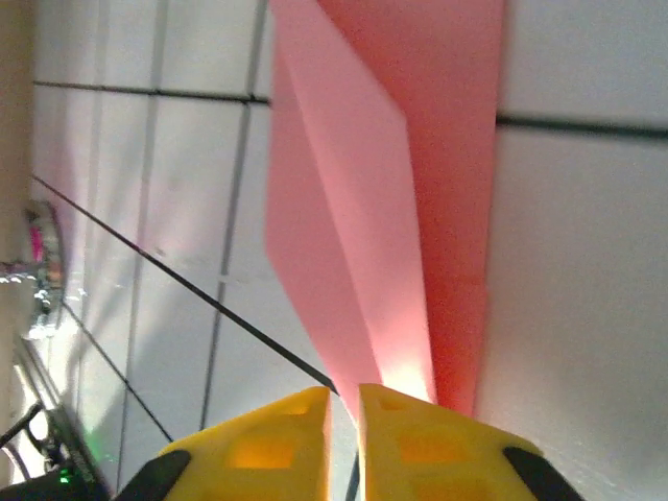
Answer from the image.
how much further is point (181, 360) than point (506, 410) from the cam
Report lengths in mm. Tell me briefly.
It's 126 millimetres deeper.
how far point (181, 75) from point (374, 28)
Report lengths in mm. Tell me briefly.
Around 135 millimetres.
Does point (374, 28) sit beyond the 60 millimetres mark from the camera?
yep
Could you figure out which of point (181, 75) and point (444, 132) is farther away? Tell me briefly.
Point (181, 75) is more distant.
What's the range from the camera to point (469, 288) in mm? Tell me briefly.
Maybe 116 millimetres.
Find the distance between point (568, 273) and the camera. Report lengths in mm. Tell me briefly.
Estimated at 100 millimetres.
